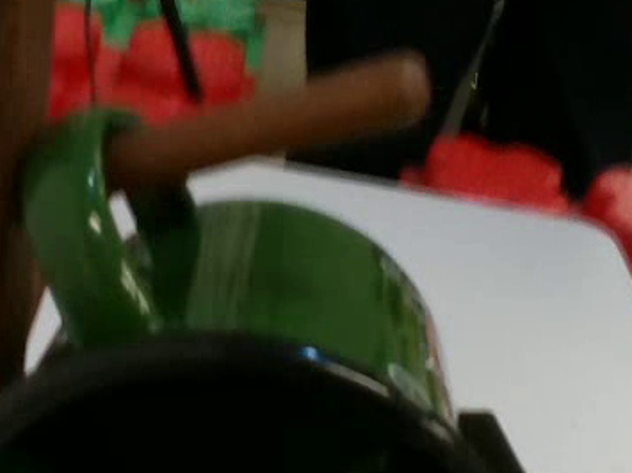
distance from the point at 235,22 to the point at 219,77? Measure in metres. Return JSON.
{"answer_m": 0.151}
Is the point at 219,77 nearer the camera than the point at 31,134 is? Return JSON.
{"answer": false}
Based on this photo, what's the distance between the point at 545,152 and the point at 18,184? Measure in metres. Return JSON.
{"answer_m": 0.949}
